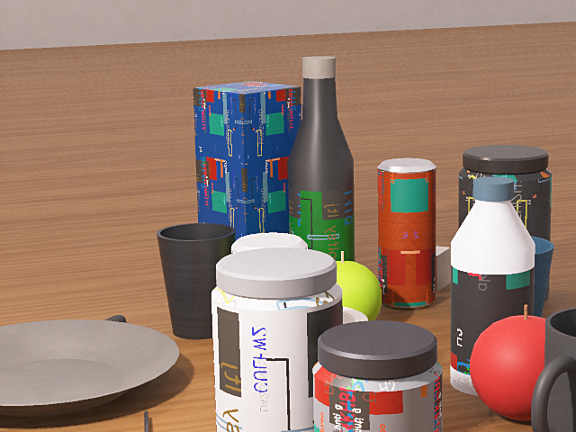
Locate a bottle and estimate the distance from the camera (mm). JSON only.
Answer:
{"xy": [488, 272], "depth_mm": 954}

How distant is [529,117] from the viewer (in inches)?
92.48

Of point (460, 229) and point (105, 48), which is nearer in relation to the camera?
point (460, 229)

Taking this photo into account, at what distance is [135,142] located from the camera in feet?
7.123

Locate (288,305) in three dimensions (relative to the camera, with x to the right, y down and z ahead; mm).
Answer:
(0, 54, 793)

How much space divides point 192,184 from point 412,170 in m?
0.690

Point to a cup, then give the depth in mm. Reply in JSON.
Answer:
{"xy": [193, 274], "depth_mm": 1106}

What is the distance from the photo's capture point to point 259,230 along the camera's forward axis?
1.200 m

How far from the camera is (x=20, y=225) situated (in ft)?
5.181

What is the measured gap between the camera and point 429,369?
764mm

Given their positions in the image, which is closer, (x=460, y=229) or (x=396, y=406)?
(x=396, y=406)

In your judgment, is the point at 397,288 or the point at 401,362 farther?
the point at 397,288

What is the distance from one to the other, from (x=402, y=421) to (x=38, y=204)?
103.3 cm

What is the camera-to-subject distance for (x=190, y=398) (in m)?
0.986

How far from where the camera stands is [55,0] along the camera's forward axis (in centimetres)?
395.4

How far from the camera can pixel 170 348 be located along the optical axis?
1031mm

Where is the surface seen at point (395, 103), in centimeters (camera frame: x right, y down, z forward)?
(21.1, -22.0, 256.4)

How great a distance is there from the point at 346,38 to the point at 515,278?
124.59 inches

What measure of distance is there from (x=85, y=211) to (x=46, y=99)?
1156 mm
